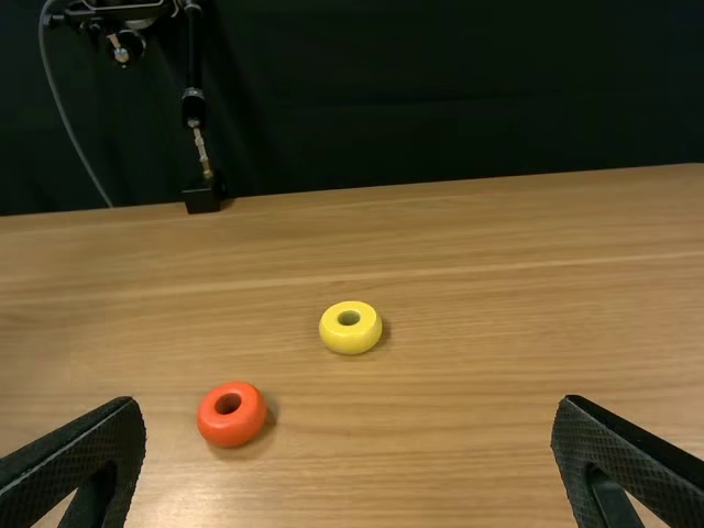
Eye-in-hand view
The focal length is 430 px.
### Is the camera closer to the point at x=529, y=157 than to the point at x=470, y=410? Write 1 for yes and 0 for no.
0

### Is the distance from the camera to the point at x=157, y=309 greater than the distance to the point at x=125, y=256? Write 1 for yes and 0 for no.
0

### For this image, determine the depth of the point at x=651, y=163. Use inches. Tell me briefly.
The point at x=651, y=163 sits 26.4 in from the camera.

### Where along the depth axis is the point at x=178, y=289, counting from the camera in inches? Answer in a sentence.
The camera sees the point at x=178, y=289 at a depth of 16.9 in.

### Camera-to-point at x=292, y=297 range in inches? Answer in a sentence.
Seen from the camera, the point at x=292, y=297 lies at a depth of 15.7 in.

